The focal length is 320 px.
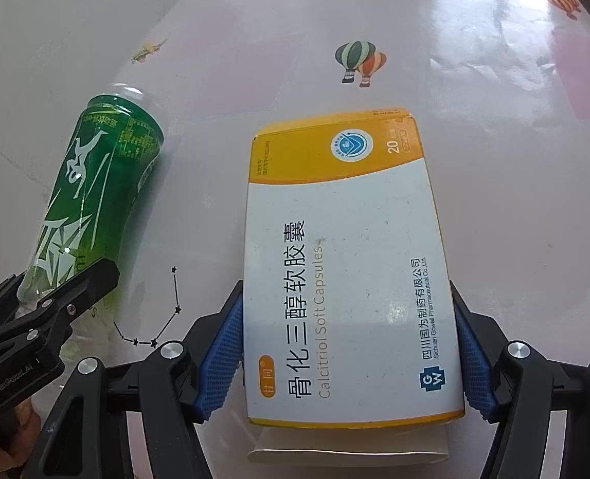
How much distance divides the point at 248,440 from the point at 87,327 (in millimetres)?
111

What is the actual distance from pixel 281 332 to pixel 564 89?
8.31 inches

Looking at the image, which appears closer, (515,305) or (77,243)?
(515,305)

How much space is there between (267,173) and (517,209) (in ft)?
0.378

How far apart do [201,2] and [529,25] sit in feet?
1.281

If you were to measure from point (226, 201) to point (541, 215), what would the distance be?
0.561 feet

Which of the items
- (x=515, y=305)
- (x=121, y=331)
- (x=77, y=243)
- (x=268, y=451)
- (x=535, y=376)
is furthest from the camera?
(x=121, y=331)

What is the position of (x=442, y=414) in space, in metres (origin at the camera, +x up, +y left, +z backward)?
(-0.053, -0.041, -0.076)

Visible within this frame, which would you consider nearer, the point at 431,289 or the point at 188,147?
the point at 431,289

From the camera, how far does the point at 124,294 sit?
194 mm

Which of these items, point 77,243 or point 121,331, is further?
point 121,331

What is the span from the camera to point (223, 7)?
29.6 centimetres

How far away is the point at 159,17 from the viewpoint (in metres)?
0.362

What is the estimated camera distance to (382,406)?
8.2 cm

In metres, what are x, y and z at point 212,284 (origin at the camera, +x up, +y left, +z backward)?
(-0.025, 0.045, -0.169)

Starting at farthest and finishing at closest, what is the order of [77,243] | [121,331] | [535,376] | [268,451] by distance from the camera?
[121,331], [77,243], [268,451], [535,376]

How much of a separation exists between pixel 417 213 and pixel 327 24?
0.666 ft

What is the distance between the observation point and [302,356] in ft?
0.308

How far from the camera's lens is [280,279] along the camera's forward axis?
0.105 metres

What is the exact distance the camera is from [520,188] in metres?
0.124

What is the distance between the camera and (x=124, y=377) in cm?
7.7

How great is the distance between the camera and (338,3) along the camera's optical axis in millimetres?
224

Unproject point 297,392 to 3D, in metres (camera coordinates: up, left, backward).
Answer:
(-0.047, 0.001, -0.090)
